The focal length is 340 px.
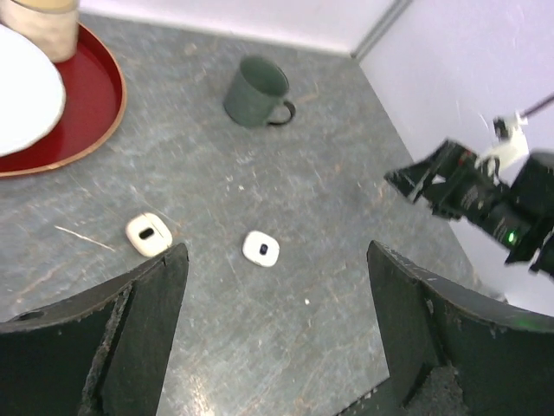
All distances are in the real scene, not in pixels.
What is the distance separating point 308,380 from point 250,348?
0.308ft

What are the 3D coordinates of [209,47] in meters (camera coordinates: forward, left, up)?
(0.655, 0.142, 0.315)

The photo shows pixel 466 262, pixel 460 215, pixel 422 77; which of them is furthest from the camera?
pixel 422 77

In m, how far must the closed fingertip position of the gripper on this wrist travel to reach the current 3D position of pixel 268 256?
0.34

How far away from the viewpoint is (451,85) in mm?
778

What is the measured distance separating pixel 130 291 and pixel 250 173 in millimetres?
479

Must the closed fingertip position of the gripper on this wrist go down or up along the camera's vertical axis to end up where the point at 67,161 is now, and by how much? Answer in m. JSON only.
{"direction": "up", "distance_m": 0.075}

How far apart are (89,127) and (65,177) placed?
8.0 cm

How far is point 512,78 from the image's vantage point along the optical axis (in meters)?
0.68

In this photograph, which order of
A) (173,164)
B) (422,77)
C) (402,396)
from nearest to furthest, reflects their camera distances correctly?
1. (402,396)
2. (173,164)
3. (422,77)

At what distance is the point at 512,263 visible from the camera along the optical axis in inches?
16.29

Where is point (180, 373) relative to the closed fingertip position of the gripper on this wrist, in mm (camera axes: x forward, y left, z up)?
(235, 114, -169)

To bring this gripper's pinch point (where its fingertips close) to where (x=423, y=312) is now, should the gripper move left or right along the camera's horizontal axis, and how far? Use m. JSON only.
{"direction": "right", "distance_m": 0.040}

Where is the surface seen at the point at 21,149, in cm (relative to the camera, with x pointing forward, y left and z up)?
(36.5, 28.4, 6.5)

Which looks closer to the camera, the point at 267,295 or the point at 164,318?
the point at 164,318

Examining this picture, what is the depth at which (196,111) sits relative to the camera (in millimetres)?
569

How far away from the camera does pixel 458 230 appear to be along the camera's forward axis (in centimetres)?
80.8

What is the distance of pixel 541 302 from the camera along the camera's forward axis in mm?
704

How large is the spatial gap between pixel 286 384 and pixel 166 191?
306 millimetres

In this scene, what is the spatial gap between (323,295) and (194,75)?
1.436 feet

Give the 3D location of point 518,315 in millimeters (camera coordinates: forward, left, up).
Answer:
(78, -55, -25)

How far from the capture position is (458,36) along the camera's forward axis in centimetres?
75.2

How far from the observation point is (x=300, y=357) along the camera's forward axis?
0.46 meters

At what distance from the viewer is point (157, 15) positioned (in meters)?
0.63

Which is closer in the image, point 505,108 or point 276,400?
point 276,400

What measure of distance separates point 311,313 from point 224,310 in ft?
0.44

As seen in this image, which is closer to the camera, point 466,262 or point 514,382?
point 514,382
